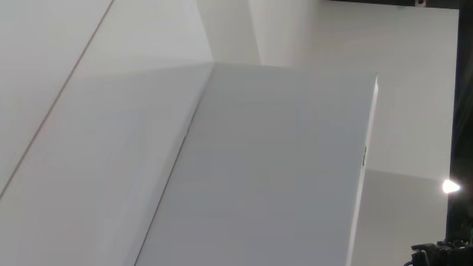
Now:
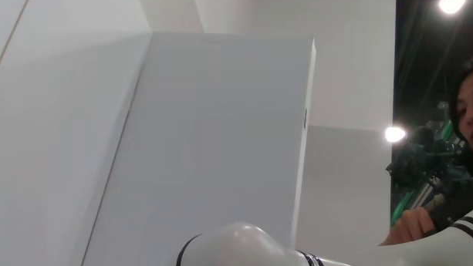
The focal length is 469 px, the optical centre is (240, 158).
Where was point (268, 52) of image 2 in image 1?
[328, 87]
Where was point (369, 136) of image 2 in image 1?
[426, 184]
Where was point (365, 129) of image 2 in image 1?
[420, 176]
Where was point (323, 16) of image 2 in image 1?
[380, 60]
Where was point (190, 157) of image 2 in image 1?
[243, 187]
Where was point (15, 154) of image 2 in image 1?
[76, 167]
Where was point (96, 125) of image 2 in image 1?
[154, 147]
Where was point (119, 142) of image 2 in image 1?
[173, 166]
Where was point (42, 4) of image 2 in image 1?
[116, 24]
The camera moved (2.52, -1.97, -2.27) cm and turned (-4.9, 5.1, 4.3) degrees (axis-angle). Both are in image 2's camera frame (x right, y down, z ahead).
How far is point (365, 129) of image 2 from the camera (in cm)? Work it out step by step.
In image 1: (420, 176)
Lens distortion: small
Corrected for the turn = (420, 176) rotated by (4.9, -5.1, -4.3) degrees = (373, 124)
Parallax in x = 373 - 365 = 8 px, too small to triangulate
Depth by eye ~ 218.8 cm
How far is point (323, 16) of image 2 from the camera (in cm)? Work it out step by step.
In image 1: (380, 60)
Lens distortion: small
Corrected for the turn = (380, 60) rotated by (4.9, -5.1, -4.3) degrees = (329, 11)
Parallax in x = 329 - 323 = 6 px, too small to triangulate
Depth by eye ~ 251.3 cm
